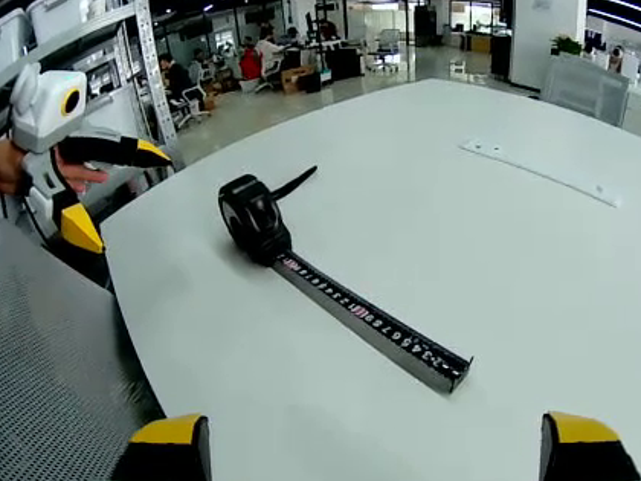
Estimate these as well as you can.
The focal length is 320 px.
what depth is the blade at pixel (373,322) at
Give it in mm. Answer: The blade at pixel (373,322) sits about 256 millimeters away.
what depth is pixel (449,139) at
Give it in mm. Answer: Pixel (449,139) sits about 568 millimeters away.
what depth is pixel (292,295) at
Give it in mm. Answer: Pixel (292,295) sits about 312 millimeters away.
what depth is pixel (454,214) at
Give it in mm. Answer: Pixel (454,214) sits about 371 millimeters away.
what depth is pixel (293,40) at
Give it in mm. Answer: Pixel (293,40) sits about 4704 millimeters away.
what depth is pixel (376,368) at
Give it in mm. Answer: Pixel (376,368) sits about 233 millimeters away.
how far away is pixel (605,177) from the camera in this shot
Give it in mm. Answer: About 402 millimeters from the camera.
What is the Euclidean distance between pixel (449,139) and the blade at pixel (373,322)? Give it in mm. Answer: Estimated: 456 millimeters.
